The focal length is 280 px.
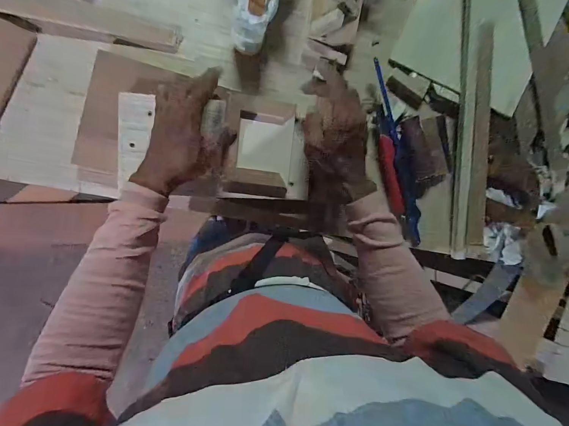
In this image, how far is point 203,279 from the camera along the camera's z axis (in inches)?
15.82

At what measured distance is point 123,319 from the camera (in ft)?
0.94

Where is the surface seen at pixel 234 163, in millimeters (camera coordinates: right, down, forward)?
(-70, -70, 385)

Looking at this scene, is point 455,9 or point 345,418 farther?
point 455,9

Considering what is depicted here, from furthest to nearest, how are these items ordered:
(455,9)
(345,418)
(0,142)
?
(455,9) → (0,142) → (345,418)

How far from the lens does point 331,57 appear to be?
42.2 cm

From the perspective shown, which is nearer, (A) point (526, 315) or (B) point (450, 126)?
(B) point (450, 126)

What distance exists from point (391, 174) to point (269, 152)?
0.20 metres

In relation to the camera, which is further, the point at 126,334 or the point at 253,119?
the point at 253,119

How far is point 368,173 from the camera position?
47.7 cm

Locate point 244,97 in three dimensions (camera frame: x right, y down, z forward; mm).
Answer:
(-56, -162, 387)

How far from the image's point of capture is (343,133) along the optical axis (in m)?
0.31

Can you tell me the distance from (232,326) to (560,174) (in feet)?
1.93

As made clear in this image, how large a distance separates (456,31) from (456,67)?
0.190ft

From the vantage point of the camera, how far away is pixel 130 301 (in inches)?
11.58

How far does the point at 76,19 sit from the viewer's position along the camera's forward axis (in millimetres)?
397

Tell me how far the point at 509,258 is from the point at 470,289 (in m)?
0.09

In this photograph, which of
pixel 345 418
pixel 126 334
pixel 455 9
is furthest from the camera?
pixel 455 9

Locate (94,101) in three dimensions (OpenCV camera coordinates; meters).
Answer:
(-0.266, -0.156, 0.386)

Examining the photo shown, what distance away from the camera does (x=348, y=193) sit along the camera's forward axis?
34.0 cm

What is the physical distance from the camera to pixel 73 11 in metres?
0.40

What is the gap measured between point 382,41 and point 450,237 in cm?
34.7
